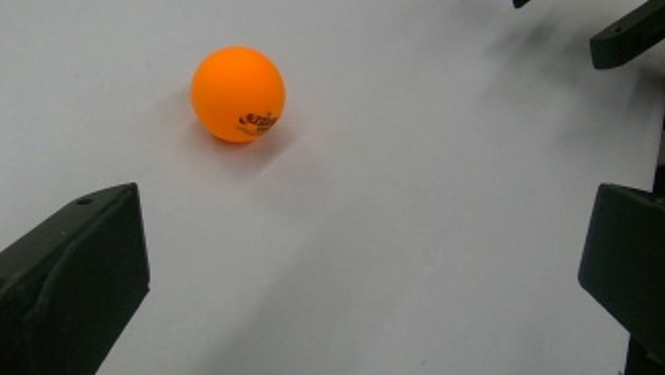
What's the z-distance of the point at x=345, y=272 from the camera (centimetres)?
17.4
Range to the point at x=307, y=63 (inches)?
9.8
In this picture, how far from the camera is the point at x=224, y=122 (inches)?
7.1
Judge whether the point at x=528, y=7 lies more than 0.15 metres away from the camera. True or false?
true
